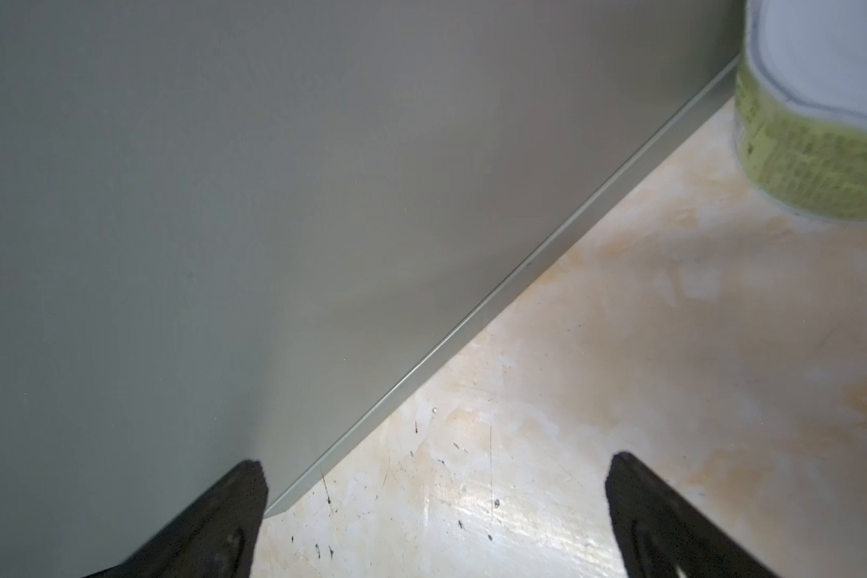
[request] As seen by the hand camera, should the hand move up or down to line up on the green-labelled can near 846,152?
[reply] Up
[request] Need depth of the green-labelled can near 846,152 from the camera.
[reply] 9cm
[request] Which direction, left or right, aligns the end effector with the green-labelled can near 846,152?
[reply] Right
